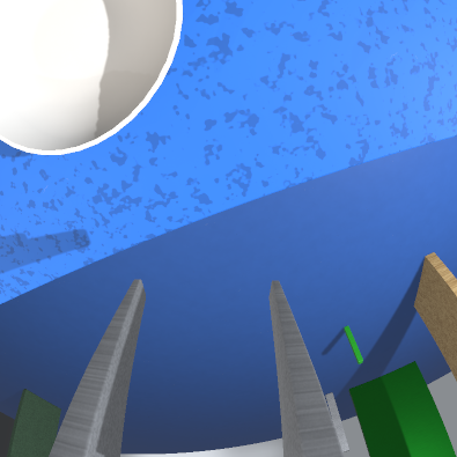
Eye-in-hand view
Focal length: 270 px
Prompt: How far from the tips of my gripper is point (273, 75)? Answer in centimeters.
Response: 13.4 cm away.

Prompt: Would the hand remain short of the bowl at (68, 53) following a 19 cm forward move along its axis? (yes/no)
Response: no

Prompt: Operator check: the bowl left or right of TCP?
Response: Pretty sure it's left.

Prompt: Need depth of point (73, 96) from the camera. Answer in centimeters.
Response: 13.4 cm or so.

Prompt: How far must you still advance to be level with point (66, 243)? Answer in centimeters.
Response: Estimated 7.1 cm.

